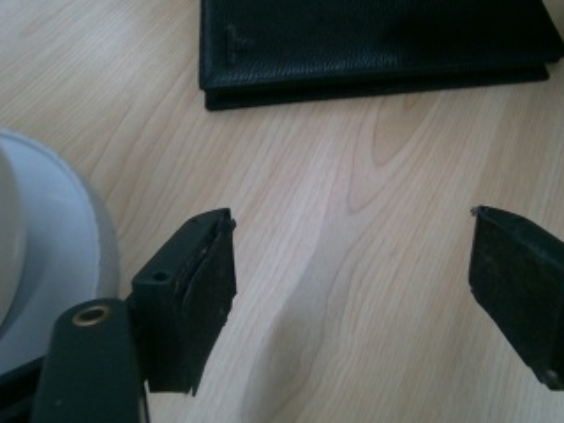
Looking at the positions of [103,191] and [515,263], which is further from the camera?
[103,191]

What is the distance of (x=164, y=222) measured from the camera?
0.18 meters

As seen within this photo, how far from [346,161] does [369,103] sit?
0.124 feet

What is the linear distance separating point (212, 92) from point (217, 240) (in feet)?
0.39

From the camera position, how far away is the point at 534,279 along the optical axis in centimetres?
7.5

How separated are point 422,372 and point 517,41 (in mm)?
172

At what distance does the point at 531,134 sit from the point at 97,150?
21.5 cm

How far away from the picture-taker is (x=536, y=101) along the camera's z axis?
0.19 meters

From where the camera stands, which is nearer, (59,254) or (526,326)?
(526,326)

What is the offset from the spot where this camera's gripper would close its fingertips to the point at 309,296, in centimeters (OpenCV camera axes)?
(-0.8, 2.9, 4.5)

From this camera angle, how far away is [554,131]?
17.9cm

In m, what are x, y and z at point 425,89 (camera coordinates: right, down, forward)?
(0.075, -0.064, 0.194)

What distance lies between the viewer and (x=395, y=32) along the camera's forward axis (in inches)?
7.62

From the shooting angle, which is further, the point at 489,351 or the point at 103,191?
the point at 103,191

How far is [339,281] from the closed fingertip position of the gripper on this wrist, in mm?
52

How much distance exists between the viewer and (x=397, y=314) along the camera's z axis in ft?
0.49

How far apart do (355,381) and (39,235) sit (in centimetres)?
13.9

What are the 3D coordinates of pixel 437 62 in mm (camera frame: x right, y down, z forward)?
(79, -75, 186)

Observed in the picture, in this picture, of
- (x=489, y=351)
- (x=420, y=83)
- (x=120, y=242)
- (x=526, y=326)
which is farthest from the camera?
(x=420, y=83)

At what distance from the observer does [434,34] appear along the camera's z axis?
19.2 centimetres

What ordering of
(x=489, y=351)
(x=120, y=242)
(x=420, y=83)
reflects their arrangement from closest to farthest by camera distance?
(x=489, y=351) < (x=120, y=242) < (x=420, y=83)

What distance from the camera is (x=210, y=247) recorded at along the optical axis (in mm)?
89

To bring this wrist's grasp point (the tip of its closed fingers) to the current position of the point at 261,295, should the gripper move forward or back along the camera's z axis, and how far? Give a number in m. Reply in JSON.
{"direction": "forward", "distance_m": 0.047}

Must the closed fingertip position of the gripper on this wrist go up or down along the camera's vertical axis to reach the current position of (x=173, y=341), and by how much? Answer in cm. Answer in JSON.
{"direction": "down", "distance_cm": 1.8}

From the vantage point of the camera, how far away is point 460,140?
0.18 metres

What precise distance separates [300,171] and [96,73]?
131 mm

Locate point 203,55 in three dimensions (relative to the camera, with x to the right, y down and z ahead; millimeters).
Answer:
(-39, -78, 193)
